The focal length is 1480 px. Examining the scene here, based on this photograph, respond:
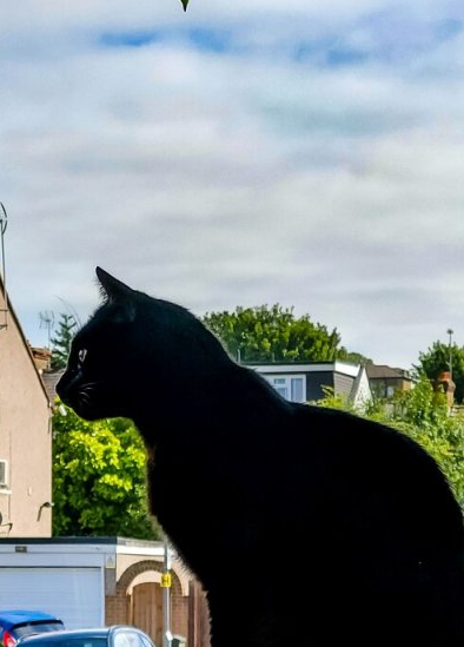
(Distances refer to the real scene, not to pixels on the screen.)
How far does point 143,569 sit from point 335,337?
37.8 feet

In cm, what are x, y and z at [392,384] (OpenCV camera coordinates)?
(459, 175, 4218)

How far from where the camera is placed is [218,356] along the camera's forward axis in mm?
1714

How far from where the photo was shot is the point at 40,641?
12.4 m

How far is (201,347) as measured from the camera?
1733 mm

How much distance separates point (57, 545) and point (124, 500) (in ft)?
19.1

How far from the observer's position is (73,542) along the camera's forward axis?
23.8m

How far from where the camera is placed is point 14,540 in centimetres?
2382

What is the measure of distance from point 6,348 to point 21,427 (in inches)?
75.9

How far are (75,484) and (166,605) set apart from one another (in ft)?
28.5

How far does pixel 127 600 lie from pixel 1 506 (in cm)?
325

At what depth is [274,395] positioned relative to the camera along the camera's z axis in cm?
167

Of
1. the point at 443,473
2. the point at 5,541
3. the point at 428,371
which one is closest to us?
the point at 443,473

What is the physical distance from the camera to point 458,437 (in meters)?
27.6

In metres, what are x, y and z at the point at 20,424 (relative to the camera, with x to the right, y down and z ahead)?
(-3.83, 1.83, 26.76)

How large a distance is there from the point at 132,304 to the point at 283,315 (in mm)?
33580

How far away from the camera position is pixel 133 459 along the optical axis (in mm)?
29480

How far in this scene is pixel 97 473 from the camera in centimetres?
3024

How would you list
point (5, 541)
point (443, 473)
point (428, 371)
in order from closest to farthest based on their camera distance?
point (443, 473) < point (5, 541) < point (428, 371)

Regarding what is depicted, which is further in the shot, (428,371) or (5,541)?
(428,371)

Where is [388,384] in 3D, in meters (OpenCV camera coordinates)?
(4.41, 1.73, 41.68)
